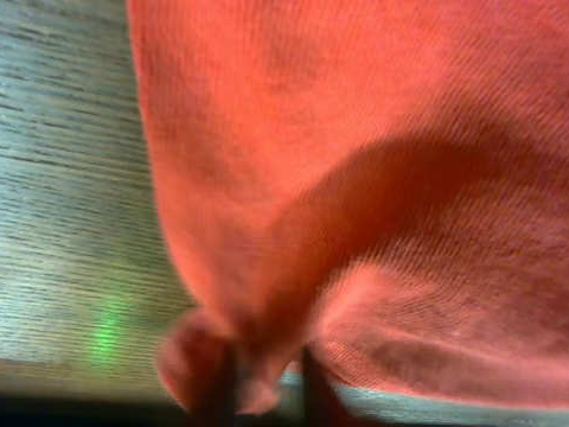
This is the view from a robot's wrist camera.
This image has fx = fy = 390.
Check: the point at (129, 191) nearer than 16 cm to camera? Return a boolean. true
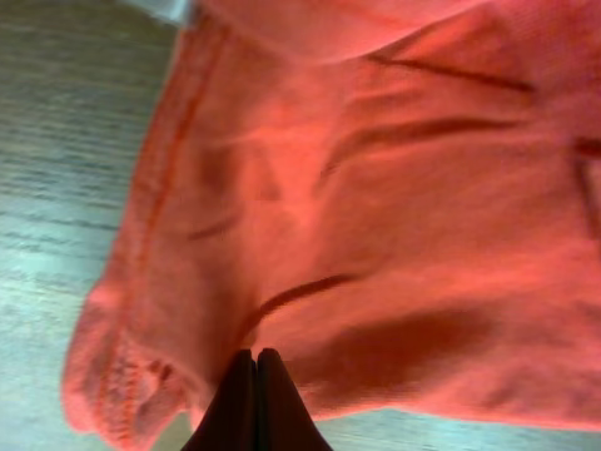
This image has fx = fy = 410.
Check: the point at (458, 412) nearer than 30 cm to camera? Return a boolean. true
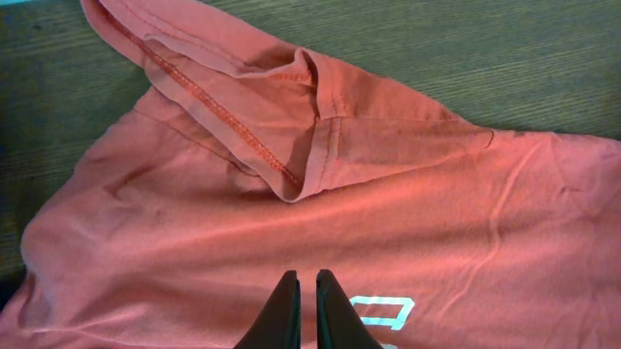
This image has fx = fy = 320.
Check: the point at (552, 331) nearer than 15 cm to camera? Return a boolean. false
